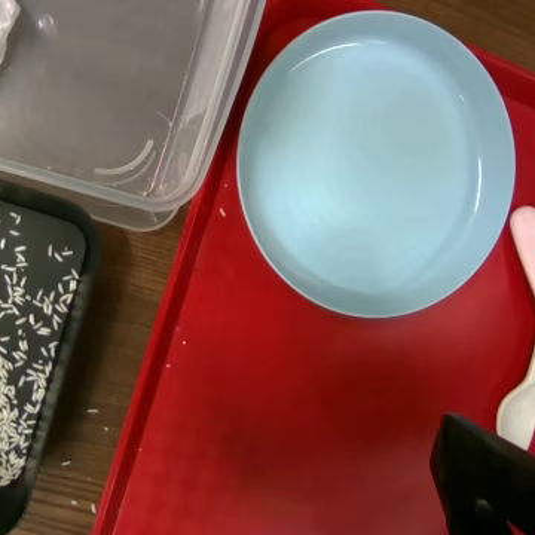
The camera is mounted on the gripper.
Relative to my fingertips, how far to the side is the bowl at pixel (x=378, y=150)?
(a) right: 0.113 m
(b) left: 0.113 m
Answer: (a)
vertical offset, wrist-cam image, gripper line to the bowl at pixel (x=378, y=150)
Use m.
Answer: up: 0.004 m
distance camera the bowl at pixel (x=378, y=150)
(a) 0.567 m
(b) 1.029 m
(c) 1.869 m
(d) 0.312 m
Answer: (d)
